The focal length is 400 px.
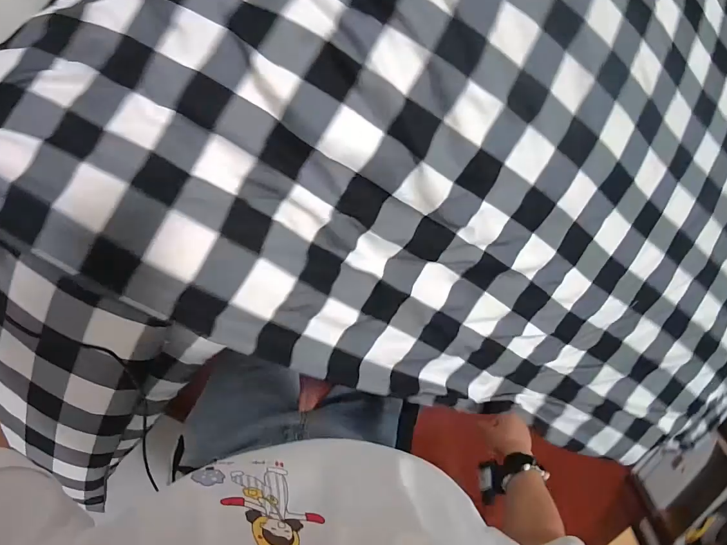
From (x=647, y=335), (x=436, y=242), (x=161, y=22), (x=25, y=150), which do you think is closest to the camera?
(x=25, y=150)

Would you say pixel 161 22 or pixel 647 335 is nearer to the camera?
pixel 161 22

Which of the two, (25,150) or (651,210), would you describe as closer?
(25,150)

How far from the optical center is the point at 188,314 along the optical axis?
0.418 m

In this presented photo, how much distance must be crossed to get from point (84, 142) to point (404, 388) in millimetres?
577

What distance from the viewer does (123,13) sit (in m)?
0.319

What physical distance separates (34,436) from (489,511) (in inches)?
28.22

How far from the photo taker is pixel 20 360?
1.211ft

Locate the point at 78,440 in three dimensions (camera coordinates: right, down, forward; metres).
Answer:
(-0.414, 0.265, 0.442)

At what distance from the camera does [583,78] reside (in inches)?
16.94

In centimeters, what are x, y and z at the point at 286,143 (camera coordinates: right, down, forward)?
(-8.5, -14.7, 42.8)

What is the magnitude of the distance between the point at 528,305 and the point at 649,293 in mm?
270

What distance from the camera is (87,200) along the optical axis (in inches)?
12.83

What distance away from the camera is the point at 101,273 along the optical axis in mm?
352

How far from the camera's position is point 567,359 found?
2.143ft

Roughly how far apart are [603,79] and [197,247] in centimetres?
57.7

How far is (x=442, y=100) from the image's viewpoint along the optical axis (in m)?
0.424

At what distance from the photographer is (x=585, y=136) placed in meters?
0.477

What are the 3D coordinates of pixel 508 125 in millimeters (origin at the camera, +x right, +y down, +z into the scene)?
(190, -180, 455)

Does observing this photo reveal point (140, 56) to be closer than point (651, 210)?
Yes

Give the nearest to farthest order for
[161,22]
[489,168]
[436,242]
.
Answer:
[161,22]
[489,168]
[436,242]

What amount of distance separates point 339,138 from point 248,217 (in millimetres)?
140

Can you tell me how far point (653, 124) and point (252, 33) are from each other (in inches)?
23.83
